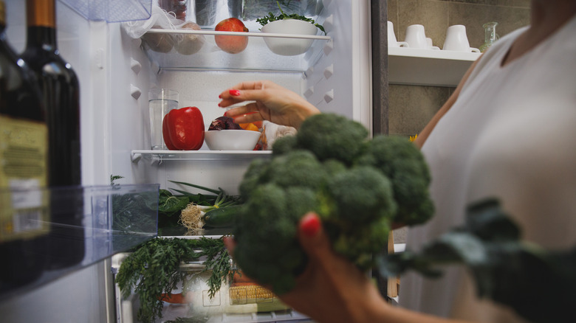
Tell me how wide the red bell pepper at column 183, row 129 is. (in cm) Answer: 9.5cm
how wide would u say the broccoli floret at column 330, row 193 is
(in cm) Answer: 17.8cm
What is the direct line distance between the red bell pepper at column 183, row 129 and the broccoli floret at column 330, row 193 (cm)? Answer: 61.1cm
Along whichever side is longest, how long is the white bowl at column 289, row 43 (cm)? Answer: 12.4cm
